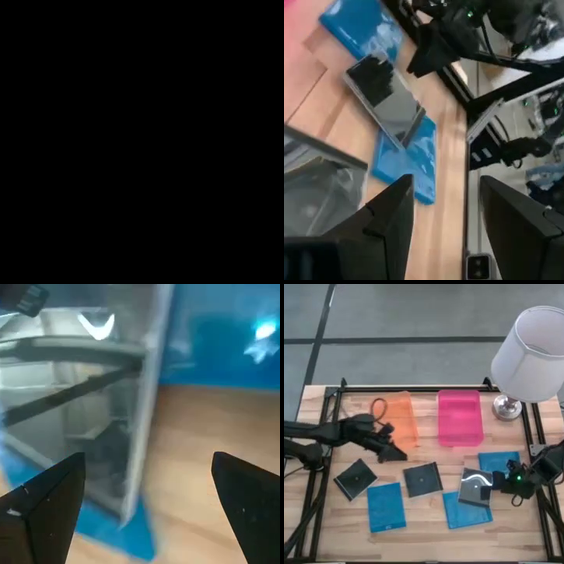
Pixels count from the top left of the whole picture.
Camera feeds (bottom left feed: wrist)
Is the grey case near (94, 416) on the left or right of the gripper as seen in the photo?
left
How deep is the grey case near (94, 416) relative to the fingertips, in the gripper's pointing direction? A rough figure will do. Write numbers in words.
three inches
